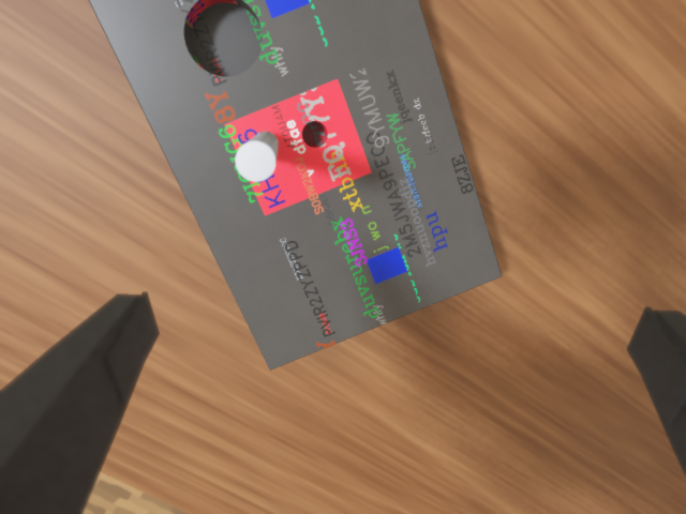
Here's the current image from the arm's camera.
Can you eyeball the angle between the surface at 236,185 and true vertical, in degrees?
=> Around 90°
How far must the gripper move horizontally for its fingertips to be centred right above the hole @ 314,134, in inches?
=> Around 1 inch
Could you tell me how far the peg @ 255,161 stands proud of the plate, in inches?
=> Around 3 inches
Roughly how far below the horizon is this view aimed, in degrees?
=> Around 73°
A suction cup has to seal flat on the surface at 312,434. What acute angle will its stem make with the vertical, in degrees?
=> Around 0°
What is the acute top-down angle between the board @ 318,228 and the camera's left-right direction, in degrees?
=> Around 69°
